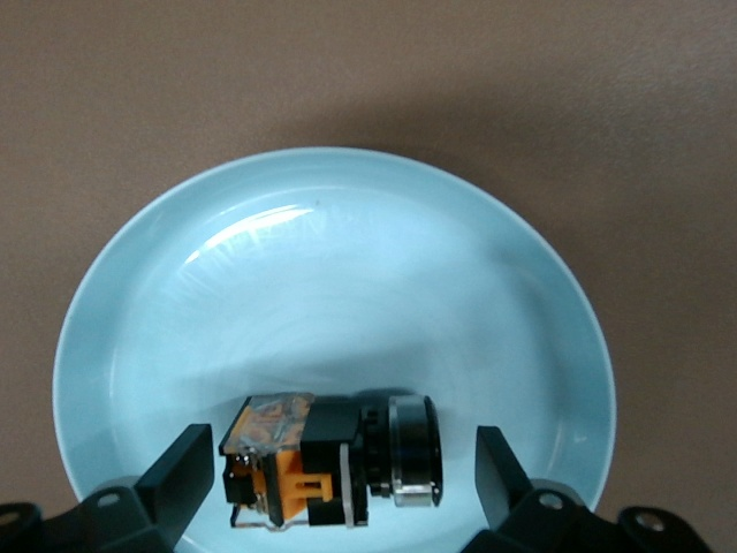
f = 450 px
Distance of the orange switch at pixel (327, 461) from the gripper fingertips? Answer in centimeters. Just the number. 3.4
